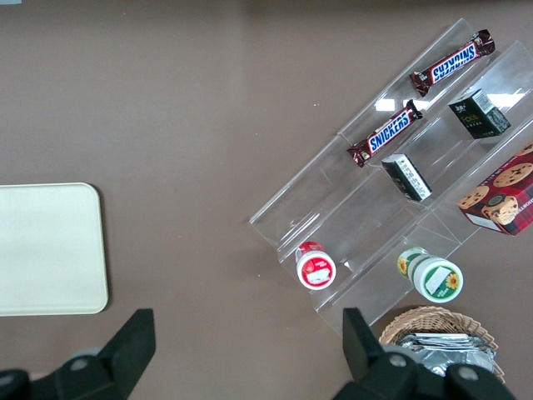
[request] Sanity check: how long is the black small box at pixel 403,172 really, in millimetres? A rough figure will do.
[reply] ~77 millimetres
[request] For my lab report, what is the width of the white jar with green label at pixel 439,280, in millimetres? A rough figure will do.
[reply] ~45 millimetres
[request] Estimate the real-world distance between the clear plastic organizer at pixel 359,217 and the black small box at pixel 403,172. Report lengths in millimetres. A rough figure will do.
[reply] ~181 millimetres
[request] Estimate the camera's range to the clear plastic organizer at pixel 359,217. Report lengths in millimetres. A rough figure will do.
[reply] ~617 millimetres
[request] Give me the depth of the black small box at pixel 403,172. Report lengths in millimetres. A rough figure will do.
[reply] ~451 millimetres
